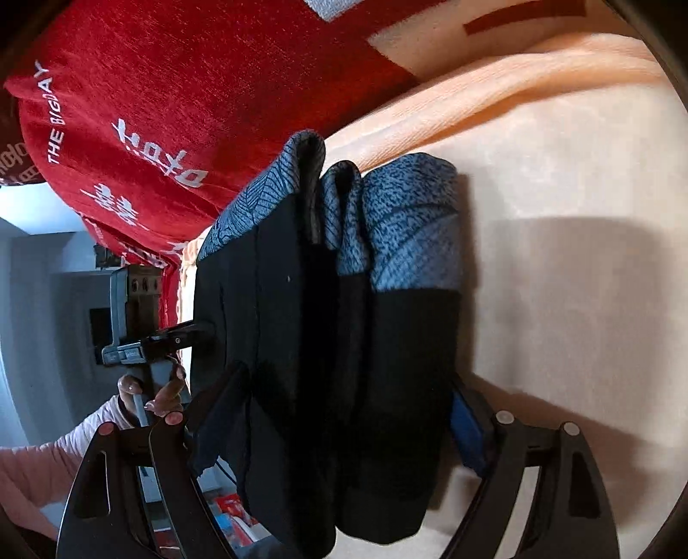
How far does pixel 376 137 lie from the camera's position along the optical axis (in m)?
0.136

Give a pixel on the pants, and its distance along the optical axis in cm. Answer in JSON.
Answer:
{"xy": [323, 344], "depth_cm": 9.5}

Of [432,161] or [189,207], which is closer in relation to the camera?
[432,161]

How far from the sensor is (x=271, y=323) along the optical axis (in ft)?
0.346

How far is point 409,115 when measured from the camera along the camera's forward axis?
11.6 cm

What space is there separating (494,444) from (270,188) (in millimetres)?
125

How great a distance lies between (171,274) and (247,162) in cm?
114.8

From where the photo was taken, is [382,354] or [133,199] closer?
[382,354]

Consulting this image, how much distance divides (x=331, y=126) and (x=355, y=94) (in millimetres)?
39

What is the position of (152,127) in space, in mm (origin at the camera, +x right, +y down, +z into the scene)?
(-160, -142, 153)

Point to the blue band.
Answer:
(409, 227)

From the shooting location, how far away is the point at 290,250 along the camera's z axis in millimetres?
95

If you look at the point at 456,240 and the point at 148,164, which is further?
the point at 148,164

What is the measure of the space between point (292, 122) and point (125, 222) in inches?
24.74

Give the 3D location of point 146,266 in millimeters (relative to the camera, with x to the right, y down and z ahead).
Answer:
(-225, -29, 251)

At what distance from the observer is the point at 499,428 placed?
64mm

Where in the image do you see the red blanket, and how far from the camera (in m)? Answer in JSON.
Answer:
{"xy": [150, 107], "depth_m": 0.127}

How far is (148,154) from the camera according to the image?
0.209m

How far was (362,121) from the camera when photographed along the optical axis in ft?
0.472

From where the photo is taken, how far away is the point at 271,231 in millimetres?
106
